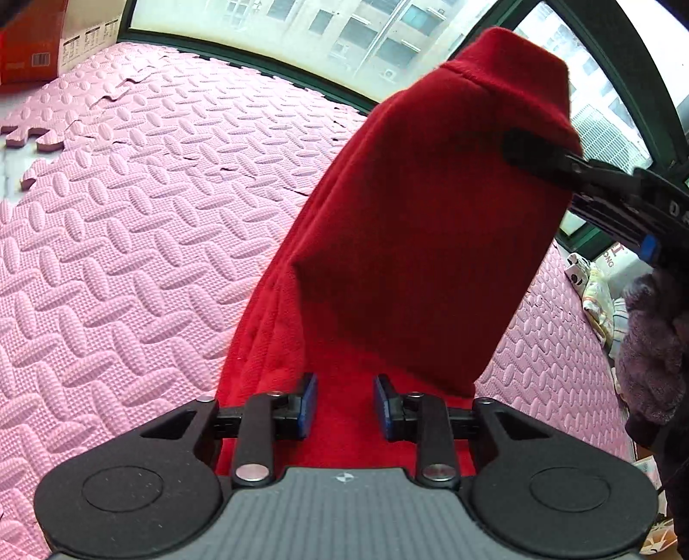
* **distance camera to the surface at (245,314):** 177 mm
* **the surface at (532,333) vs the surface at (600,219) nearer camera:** The surface at (600,219)
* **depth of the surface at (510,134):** 118 mm
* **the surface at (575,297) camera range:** 548 mm
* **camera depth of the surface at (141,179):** 204 mm
